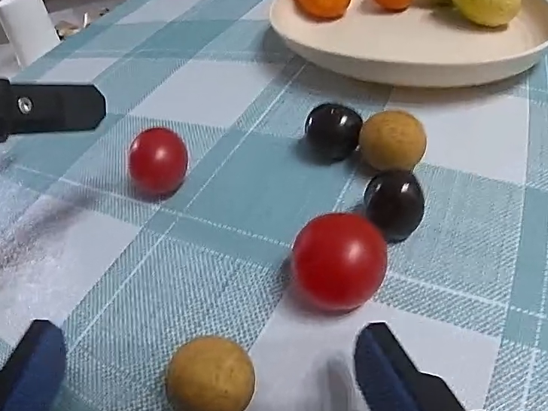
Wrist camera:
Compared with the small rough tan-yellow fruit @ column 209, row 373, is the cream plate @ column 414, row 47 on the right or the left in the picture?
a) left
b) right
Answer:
b
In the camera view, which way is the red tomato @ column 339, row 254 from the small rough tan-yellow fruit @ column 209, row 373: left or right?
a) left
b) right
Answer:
b
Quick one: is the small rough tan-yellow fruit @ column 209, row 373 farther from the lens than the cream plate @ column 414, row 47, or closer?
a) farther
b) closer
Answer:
b
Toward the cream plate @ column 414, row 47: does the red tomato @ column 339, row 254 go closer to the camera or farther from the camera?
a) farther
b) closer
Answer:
a
